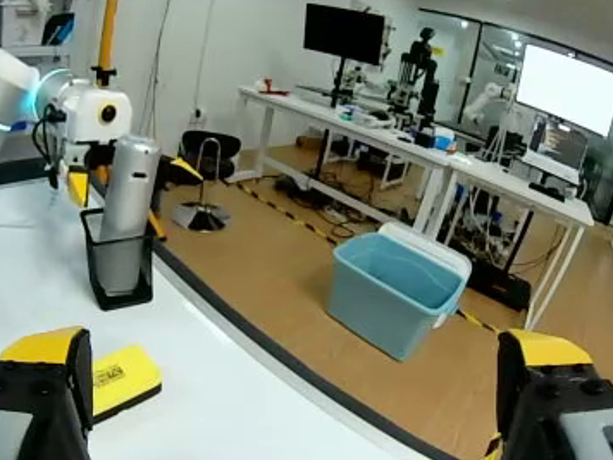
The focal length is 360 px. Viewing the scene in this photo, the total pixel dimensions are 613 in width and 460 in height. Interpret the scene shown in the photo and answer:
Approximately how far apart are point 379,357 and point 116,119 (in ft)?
4.58

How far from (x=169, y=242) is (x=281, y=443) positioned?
180.1 centimetres

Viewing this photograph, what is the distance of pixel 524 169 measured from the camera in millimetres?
1929

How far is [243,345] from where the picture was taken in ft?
1.30

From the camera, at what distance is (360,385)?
52.05 inches

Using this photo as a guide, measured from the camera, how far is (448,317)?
1790 mm

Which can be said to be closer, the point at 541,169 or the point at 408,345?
the point at 408,345

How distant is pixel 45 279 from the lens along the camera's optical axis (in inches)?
15.01

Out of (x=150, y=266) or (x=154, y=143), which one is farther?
(x=150, y=266)

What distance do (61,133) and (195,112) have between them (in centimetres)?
272.8

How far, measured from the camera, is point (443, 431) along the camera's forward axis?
1151mm

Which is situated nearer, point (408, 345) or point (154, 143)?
point (154, 143)

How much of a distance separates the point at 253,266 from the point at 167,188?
3.437ft

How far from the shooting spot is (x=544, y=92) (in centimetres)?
158.6

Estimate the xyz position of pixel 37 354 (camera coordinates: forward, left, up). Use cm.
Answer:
(6.8, 6.5, -3.4)

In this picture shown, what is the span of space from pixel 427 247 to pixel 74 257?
63.29 inches

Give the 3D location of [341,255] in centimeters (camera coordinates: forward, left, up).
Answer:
(157.4, -15.3, -11.3)

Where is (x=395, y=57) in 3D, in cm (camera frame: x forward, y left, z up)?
(501.2, -139.4, 260.4)

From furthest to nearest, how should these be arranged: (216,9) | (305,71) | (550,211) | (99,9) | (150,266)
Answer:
(305,71)
(216,9)
(99,9)
(550,211)
(150,266)

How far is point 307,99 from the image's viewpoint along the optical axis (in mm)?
2516

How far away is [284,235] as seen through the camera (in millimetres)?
2254

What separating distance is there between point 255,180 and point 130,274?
2633 millimetres

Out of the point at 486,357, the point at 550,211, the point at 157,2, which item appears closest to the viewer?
the point at 550,211
